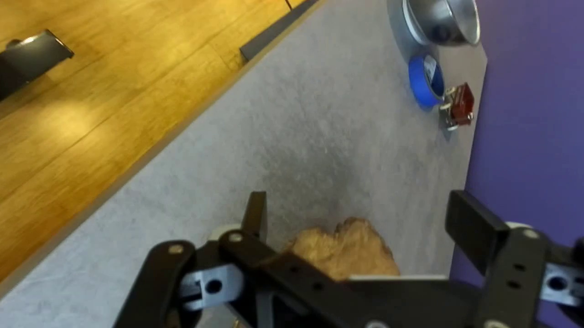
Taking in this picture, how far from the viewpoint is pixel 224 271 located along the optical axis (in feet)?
0.368

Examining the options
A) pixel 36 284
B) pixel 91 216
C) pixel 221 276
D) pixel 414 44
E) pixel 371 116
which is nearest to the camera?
pixel 221 276

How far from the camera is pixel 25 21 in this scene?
0.811 meters

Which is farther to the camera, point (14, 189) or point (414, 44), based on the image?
point (14, 189)

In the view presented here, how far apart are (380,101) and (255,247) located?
40.7cm

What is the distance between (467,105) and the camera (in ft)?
2.041

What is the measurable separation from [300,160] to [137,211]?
165mm

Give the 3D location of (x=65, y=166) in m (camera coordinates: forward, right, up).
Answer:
(0.816, -0.557, -0.002)

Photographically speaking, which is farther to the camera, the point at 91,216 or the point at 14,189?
the point at 14,189

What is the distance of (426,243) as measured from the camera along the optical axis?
1.638 feet

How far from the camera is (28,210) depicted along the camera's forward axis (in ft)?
2.476

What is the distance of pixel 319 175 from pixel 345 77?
0.145 metres

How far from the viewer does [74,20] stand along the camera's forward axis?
34.97 inches

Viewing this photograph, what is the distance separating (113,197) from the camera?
20.9cm

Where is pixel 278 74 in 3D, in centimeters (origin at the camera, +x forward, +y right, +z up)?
(33.4, -1.5, 9.1)

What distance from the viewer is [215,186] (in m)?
0.261

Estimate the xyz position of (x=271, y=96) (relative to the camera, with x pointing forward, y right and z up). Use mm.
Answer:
(322, -22, 67)

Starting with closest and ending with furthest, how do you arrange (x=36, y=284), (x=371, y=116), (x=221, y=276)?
(x=221, y=276), (x=36, y=284), (x=371, y=116)

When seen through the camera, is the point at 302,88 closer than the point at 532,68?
Yes

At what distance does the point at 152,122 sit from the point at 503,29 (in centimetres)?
103.4

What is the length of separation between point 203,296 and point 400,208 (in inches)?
15.38

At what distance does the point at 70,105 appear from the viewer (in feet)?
2.782

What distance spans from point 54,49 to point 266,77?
2.327ft
